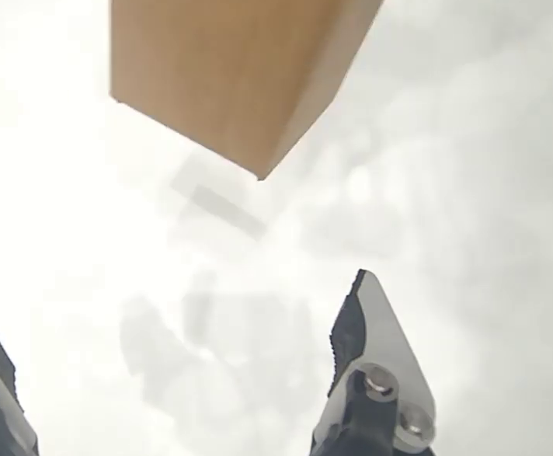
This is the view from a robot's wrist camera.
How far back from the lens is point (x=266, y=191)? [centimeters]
28.8 cm
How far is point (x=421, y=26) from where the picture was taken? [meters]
0.350 m
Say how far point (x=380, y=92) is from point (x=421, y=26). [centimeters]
7.4 cm
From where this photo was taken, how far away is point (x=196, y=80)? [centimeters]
12.9 cm
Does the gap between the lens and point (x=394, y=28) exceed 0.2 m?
yep
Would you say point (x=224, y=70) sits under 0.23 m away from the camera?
yep
